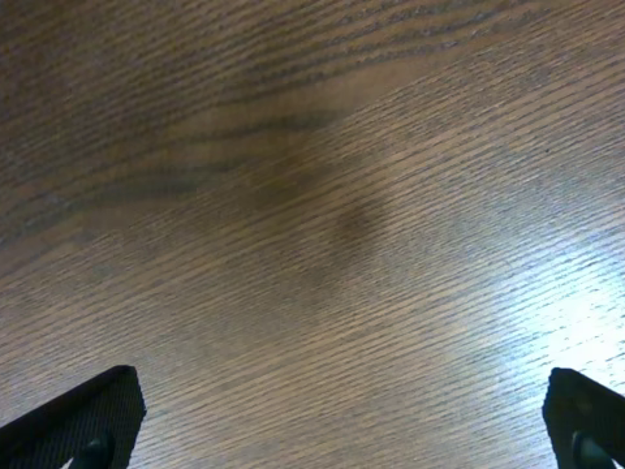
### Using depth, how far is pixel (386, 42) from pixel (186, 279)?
Around 4.3 inches.

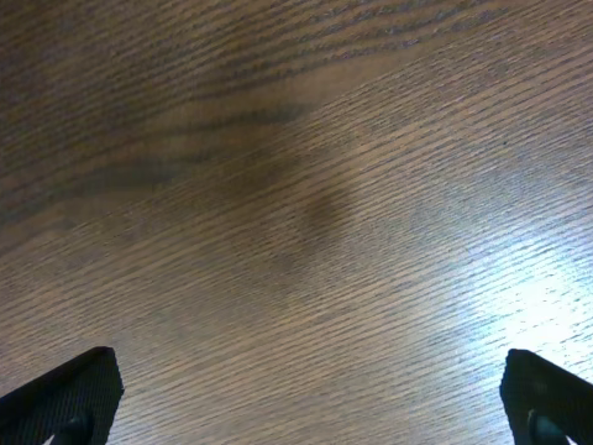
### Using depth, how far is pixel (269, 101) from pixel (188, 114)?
Around 1.2 inches.

